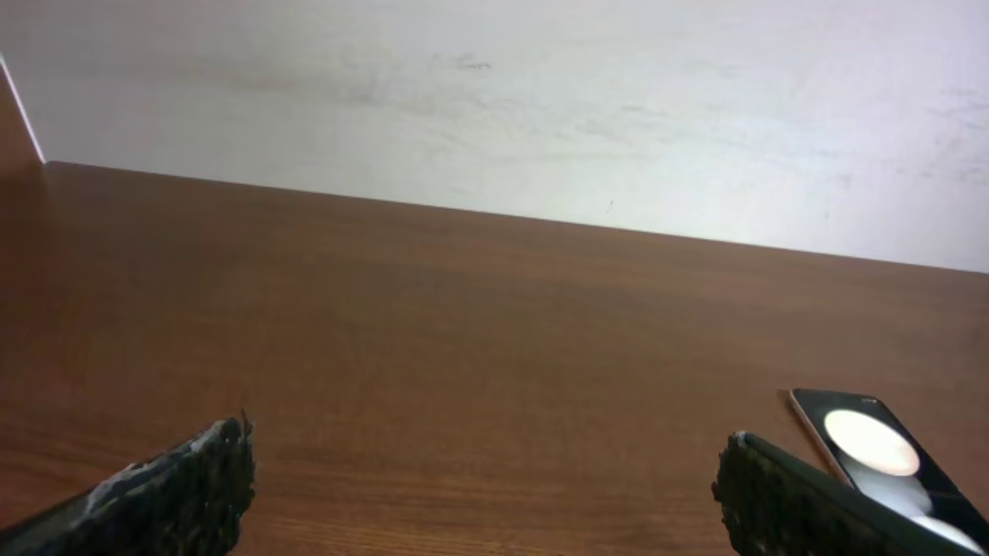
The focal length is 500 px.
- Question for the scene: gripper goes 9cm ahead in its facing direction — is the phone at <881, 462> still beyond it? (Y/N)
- Y
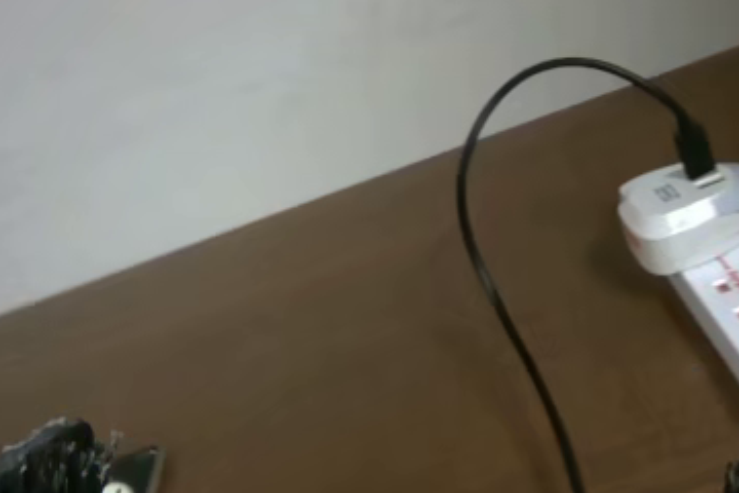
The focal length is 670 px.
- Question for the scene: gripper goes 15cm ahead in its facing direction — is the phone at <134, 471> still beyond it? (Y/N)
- Y
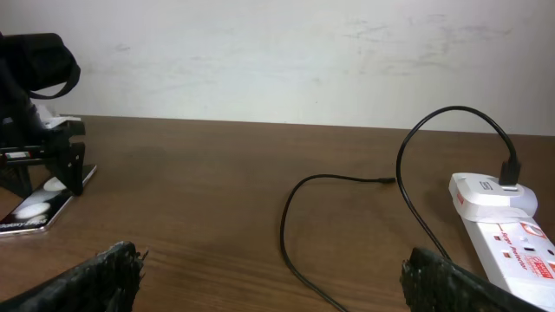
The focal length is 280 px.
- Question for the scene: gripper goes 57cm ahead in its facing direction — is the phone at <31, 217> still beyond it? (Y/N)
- N
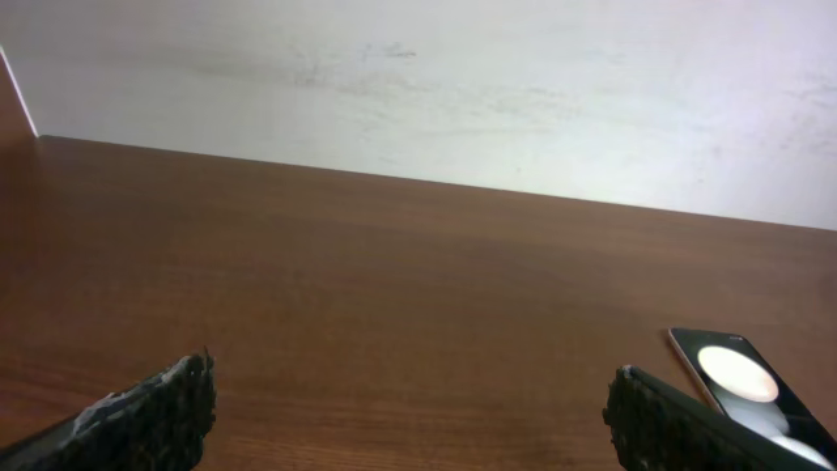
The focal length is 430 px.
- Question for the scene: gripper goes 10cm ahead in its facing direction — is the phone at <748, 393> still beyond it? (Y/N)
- Y
